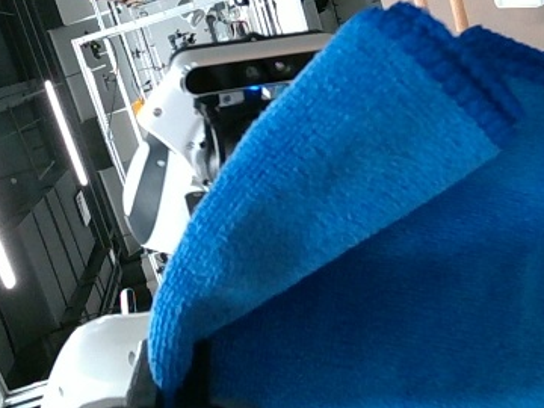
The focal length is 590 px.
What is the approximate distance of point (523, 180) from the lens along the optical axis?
0.171 metres

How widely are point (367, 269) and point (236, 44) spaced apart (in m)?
0.143

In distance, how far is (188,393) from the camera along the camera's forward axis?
0.439 feet

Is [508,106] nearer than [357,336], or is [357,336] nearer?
[508,106]

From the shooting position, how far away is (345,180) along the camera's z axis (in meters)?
0.142

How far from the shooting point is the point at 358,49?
0.135 metres

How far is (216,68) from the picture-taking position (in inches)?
10.04

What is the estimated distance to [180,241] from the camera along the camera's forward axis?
0.455ft

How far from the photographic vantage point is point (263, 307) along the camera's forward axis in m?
0.162

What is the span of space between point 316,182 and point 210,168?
13.2cm

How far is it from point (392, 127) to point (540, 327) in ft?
0.264

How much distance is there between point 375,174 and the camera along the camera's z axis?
0.143m

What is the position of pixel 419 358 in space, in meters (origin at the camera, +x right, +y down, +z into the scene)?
(0.041, 0.043, 0.171)

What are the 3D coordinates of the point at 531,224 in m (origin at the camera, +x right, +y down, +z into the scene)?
(0.073, 0.005, 0.174)

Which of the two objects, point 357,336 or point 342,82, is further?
point 357,336

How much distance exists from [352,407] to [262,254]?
57 millimetres

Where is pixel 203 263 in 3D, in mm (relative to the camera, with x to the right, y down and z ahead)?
(-16, 14, 136)

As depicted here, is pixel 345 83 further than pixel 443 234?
No

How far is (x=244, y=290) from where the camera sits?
14.2 cm

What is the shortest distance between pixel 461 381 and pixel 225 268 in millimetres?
81

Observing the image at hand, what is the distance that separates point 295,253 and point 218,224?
0.83 inches
